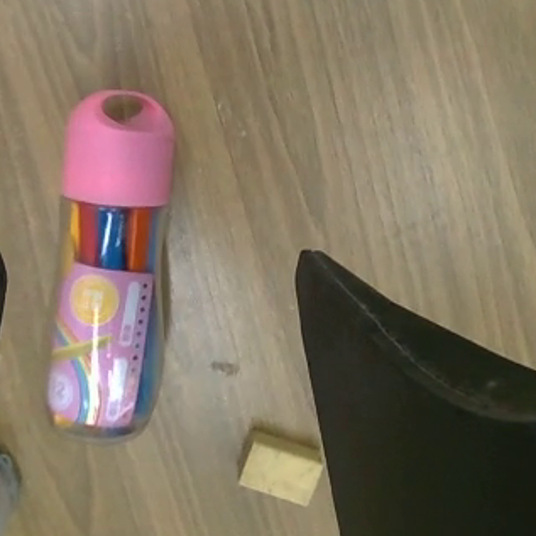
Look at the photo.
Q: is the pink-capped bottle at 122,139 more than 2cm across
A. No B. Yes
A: B
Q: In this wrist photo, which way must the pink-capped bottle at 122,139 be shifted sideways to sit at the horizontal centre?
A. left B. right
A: B
